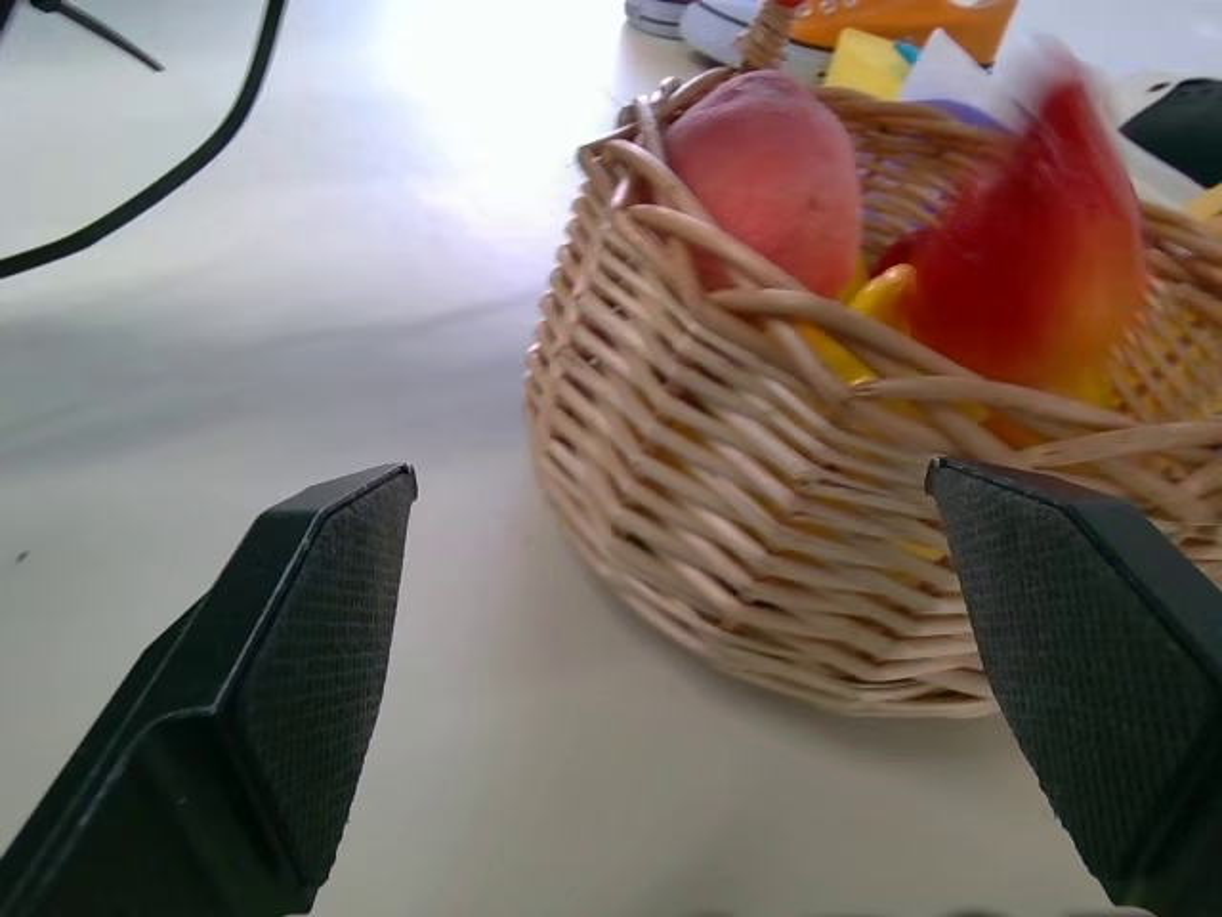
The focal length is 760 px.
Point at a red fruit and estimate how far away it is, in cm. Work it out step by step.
Pixel: (760, 151)
Edges: (704, 98), (858, 252)
Apparent span = √((858 - 704)² + (252 - 98)²) = 218 px
Actual span ≈ 6.2 cm
Depth = focal length · actual span / apparent span = 760 · 6.2 / 218 = 21.6 cm
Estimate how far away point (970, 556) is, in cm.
9.5
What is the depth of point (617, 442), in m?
0.181
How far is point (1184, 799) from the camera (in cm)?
6.2
